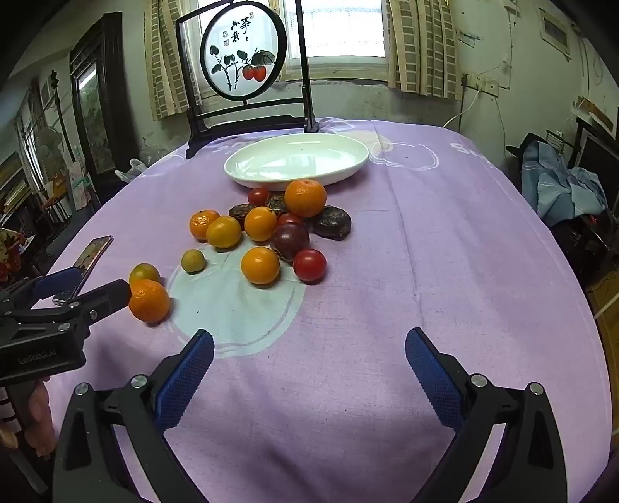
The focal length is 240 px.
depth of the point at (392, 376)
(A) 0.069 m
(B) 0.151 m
B
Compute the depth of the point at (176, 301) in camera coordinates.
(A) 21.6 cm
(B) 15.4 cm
A
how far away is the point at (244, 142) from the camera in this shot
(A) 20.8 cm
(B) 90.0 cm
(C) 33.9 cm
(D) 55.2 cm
D
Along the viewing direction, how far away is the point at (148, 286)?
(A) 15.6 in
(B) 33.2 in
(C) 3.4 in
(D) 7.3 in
D
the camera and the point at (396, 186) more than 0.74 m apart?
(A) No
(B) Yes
A
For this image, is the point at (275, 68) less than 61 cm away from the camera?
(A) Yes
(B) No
A
